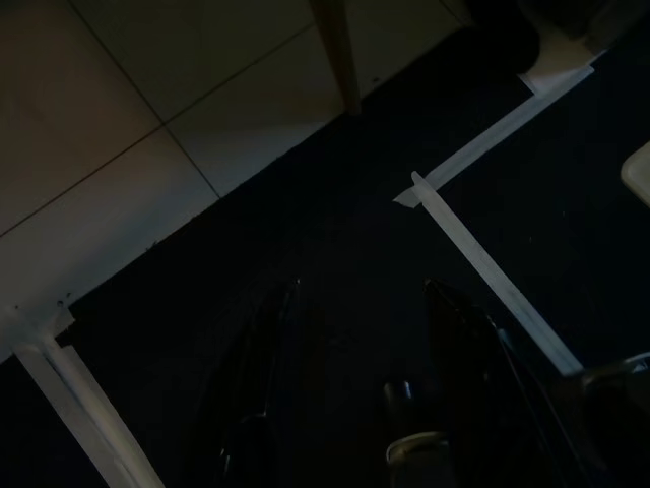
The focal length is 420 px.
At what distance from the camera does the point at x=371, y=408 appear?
63.6 cm
